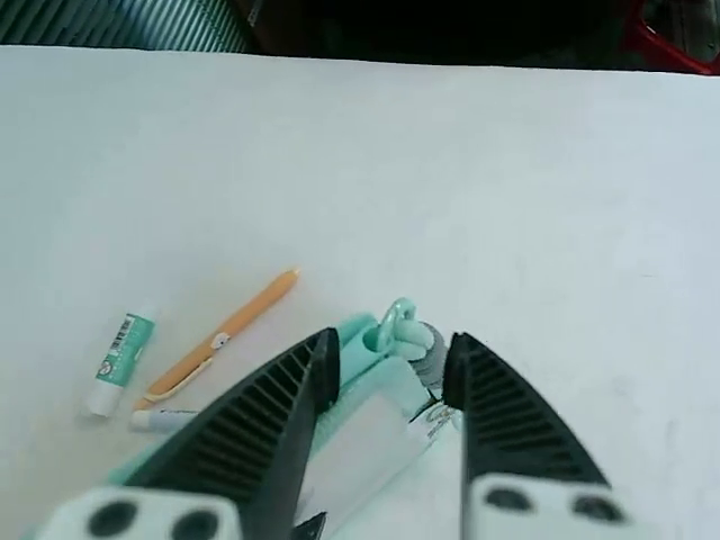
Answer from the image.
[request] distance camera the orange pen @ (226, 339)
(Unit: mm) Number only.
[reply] 350
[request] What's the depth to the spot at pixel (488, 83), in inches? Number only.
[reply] 16.4
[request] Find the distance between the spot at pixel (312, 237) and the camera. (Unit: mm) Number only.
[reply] 379
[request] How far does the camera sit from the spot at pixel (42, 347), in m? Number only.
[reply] 0.369
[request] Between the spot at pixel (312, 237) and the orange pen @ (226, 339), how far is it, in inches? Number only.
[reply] 3.7
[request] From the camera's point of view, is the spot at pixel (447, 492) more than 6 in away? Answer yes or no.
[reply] Yes
